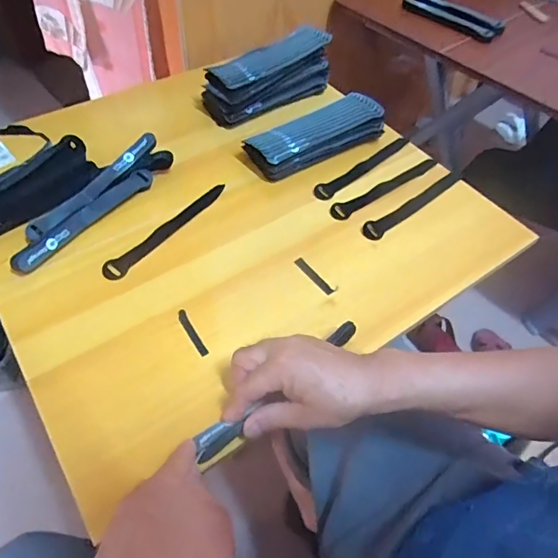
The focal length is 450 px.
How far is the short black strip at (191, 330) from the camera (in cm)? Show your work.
Edges: (179, 311), (205, 356)
True size ≈ 5.5 cm
Apparent size = √((205 − 179)² + (356 − 311)²) = 52 px
Distance from the camera = focal length × true size ÷ apparent size = 450 × 5.5 ÷ 52 = 47.6 cm
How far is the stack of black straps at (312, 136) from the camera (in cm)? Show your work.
Edges: (253, 163), (382, 106)
True size ≈ 20.1 cm
Apparent size = √((382 − 253)² + (163 − 106)²) = 141 px
Distance from the camera = focal length × true size ÷ apparent size = 450 × 20.1 ÷ 141 = 64.1 cm
